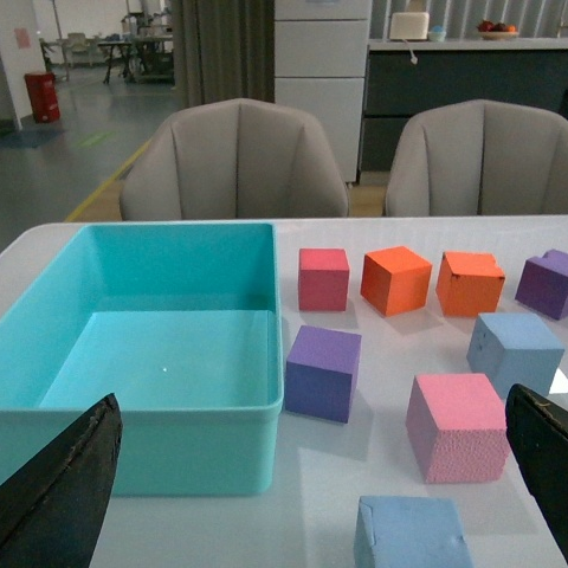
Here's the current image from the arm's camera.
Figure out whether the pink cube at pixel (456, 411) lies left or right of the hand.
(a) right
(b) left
(a)
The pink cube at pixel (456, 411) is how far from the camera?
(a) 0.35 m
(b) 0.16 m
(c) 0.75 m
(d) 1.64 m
(a)
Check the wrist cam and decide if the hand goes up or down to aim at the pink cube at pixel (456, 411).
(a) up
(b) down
(b)
